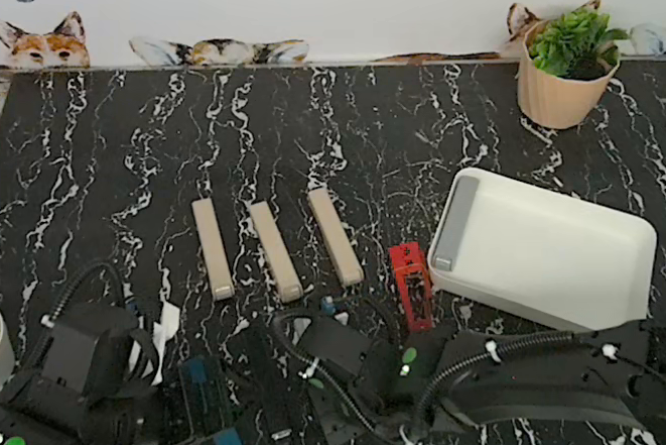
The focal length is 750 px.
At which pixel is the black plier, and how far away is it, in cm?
(279, 412), 88.0 cm
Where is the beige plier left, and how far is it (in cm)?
(218, 257), 98.3 cm
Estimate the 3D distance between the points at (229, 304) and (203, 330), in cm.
4.7
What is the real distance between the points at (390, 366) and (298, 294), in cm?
28.5
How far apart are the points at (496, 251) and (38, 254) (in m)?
0.624
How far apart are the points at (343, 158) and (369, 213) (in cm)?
10.5
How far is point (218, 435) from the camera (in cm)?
66.2
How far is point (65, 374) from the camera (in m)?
0.585
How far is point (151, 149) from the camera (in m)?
1.141
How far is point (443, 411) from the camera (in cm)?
61.4
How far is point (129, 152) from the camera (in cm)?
113.7
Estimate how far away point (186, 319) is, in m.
0.957
